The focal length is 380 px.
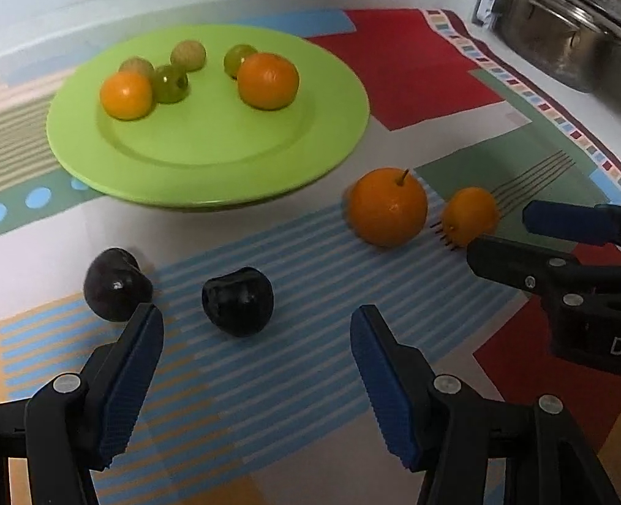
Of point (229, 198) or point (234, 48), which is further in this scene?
point (234, 48)

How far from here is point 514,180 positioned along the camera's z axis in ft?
0.812

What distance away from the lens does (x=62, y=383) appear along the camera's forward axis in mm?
68

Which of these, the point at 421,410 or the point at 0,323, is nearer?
the point at 421,410

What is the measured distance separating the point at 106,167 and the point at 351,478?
0.188 metres

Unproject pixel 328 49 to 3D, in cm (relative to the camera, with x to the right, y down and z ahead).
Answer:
(2.2, -18.7, 31.4)

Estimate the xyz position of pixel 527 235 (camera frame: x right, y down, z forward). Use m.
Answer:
(0.143, -0.007, 0.216)

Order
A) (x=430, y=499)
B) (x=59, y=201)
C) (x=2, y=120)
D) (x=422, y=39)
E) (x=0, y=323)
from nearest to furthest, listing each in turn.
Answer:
1. (x=430, y=499)
2. (x=0, y=323)
3. (x=59, y=201)
4. (x=2, y=120)
5. (x=422, y=39)

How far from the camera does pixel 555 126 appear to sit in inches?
12.58

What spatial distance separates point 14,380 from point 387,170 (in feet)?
0.655

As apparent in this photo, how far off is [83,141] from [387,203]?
173mm

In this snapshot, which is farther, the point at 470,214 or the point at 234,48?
the point at 234,48

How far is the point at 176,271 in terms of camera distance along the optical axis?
165 mm

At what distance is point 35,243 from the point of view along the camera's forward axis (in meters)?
0.157

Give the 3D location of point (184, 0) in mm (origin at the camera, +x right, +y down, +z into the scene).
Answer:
(-106, -222, 264)

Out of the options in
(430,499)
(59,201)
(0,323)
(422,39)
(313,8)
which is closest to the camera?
(430,499)

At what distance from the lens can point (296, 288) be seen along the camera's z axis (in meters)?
0.171

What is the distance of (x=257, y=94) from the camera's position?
0.722ft

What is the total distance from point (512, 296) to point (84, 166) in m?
0.243

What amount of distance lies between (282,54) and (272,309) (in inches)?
8.60

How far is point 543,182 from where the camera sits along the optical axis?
25.5 centimetres

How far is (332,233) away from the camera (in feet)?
0.631

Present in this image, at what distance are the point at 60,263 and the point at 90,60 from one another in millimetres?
179
